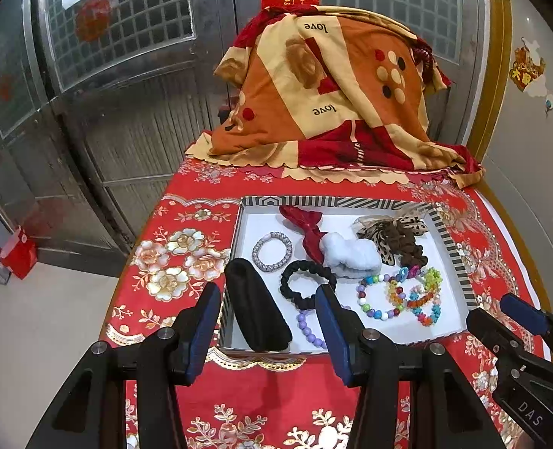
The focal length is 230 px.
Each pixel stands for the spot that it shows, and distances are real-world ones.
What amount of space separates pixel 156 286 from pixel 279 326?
0.600 feet

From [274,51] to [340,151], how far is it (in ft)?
0.940

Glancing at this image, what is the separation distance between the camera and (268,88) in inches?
18.68

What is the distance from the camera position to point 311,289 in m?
0.286

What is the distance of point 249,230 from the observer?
0.355 meters

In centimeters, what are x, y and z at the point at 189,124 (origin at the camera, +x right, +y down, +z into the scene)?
(-29.7, -34.9, 71.6)

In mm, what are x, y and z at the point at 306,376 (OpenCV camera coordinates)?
(34, 164, 213)

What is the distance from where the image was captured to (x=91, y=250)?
122.8cm

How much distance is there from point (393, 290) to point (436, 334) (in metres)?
0.090

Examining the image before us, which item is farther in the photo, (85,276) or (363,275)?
(85,276)

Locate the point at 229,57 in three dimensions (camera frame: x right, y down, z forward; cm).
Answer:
(-12.1, -45.4, 50.7)

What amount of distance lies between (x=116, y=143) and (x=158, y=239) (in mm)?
708

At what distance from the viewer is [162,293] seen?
0.930 feet

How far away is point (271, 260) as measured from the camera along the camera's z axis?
318 mm

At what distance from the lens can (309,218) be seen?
13.74 inches

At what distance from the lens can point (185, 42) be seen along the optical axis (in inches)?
19.67

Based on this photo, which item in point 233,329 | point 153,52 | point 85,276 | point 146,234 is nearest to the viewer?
point 233,329

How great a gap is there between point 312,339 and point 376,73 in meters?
0.599

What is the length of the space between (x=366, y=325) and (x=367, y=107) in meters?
0.458

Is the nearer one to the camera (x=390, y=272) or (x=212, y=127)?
(x=390, y=272)

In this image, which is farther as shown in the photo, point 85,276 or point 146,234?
point 85,276

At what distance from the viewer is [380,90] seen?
481mm

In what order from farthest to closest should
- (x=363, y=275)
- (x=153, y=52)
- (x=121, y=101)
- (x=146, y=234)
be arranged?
(x=121, y=101), (x=153, y=52), (x=146, y=234), (x=363, y=275)
